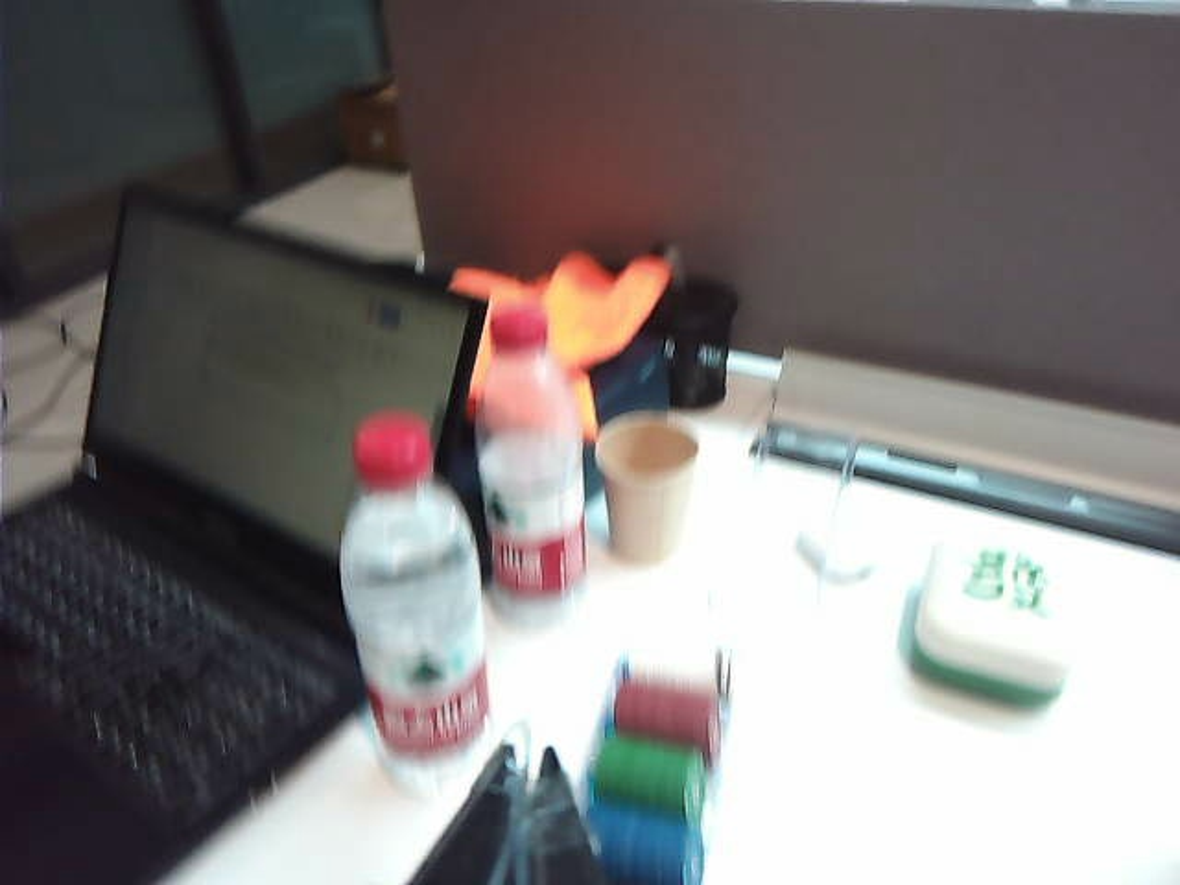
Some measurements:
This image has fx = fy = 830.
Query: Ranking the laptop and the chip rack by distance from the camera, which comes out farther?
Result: laptop
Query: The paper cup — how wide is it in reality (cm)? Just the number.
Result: 6
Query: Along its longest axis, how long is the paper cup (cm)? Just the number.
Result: 11
